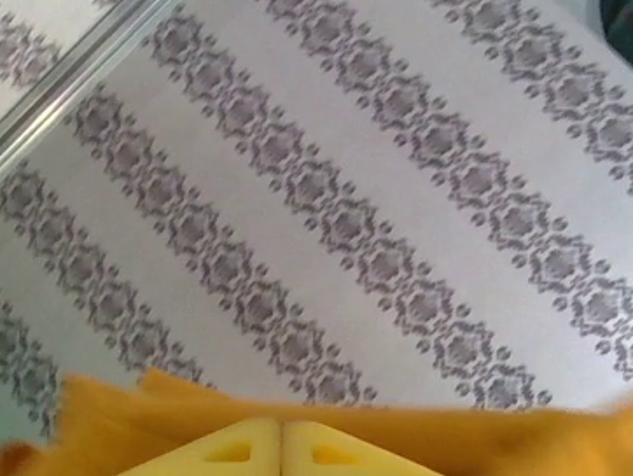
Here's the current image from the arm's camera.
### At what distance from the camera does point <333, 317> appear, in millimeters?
Looks like 763 millimeters.

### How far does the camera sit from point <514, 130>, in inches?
28.9 inches or so.

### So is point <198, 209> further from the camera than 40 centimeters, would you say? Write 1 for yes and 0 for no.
1

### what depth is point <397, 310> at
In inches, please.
29.6 inches or so.

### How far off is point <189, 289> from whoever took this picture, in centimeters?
Roughly 78.9 centimeters from the viewpoint.

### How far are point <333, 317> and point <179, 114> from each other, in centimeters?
That's roughly 29.3 centimeters.

